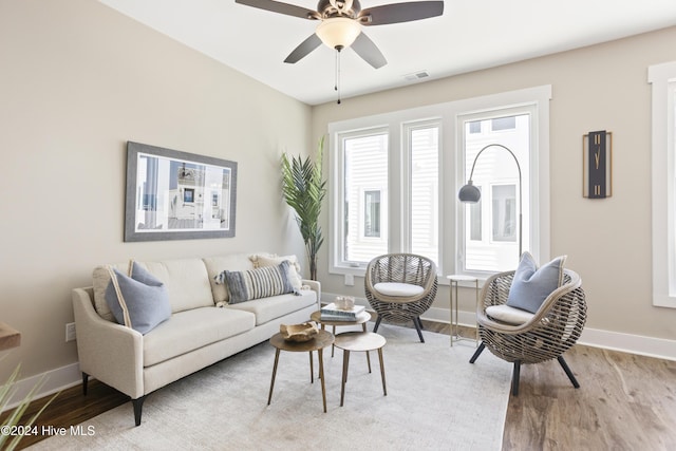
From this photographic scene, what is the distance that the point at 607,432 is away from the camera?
208 cm

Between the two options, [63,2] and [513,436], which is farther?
[63,2]

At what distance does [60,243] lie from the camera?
8.61ft

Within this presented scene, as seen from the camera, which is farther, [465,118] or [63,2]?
[465,118]

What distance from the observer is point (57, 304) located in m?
2.62

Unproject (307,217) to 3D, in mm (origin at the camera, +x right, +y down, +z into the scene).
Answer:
(-387, -109, 4605)

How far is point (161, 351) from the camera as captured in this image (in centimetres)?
228

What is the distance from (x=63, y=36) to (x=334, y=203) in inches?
131

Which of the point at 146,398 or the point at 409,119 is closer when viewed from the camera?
the point at 146,398

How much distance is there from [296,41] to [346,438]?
3.27 metres

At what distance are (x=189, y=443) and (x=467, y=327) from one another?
10.1 ft

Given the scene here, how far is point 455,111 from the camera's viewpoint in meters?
4.15

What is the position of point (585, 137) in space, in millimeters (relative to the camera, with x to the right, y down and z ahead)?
(2398, -849, 3465)

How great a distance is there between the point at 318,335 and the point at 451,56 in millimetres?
3070

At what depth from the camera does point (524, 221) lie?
3820 mm

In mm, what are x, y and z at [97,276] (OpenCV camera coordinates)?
(-1663, 351, 2477)

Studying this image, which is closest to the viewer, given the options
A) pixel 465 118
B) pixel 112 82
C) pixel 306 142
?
pixel 112 82

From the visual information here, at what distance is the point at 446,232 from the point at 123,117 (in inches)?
136

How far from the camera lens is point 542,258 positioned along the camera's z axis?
3.65m

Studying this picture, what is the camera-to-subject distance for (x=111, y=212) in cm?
292

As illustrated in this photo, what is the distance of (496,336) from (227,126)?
3.32m

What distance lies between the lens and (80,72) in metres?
2.72

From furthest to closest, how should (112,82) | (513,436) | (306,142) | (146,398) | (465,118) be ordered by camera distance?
1. (306,142)
2. (465,118)
3. (112,82)
4. (146,398)
5. (513,436)
